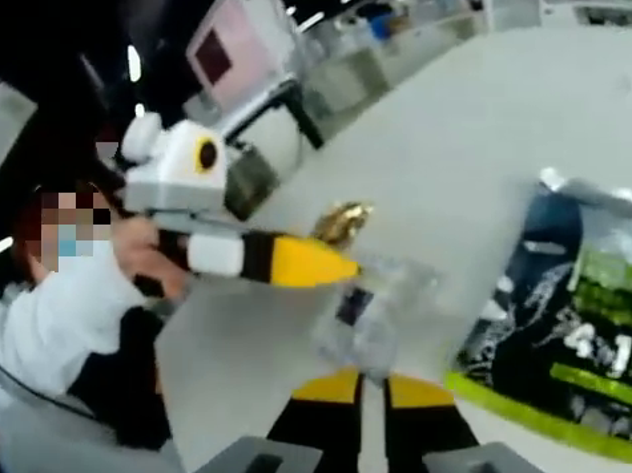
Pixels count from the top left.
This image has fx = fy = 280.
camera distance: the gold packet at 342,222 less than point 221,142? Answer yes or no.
no

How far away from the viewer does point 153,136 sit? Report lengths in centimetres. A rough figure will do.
17 centimetres

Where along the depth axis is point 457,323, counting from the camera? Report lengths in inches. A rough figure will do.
5 inches

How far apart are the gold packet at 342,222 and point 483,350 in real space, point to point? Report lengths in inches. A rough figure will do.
7 inches

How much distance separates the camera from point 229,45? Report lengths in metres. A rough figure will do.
0.47 metres

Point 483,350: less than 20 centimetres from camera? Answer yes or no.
yes

